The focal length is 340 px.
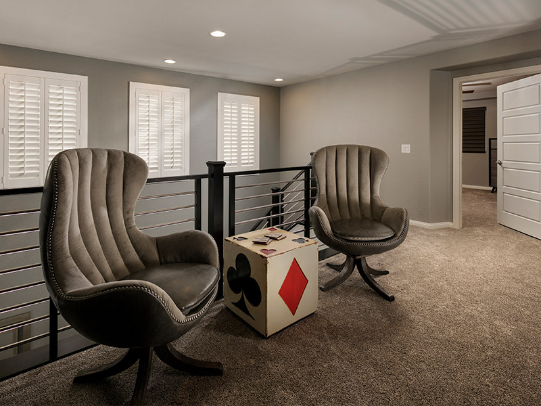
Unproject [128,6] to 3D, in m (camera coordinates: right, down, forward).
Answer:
(-1.30, -1.80, 3.04)

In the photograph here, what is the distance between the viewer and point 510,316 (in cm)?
232

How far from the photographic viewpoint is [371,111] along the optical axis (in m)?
5.42

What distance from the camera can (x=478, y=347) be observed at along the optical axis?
1947mm

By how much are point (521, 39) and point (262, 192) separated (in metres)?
4.58

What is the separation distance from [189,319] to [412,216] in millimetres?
4451

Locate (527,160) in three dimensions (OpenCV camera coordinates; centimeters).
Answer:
(330, -54, 443)

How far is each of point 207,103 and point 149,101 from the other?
1064 mm

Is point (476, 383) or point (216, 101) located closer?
point (476, 383)

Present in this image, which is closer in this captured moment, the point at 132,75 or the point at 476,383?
the point at 476,383

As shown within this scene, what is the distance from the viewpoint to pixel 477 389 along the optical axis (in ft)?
5.26

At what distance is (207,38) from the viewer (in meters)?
3.96

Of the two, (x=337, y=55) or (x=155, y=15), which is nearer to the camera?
(x=155, y=15)

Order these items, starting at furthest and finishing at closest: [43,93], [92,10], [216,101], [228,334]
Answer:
[216,101], [43,93], [92,10], [228,334]

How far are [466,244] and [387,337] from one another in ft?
8.66

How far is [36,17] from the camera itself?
10.6 ft

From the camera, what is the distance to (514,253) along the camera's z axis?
3.74 metres

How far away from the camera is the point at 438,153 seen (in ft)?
15.9

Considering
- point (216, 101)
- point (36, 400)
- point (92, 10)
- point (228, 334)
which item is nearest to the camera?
point (36, 400)

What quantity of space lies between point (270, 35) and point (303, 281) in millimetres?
2969

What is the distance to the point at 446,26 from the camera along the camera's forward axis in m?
3.69

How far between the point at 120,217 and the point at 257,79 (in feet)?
16.8

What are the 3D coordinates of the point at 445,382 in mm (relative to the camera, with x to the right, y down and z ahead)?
(839, 863, 1647)
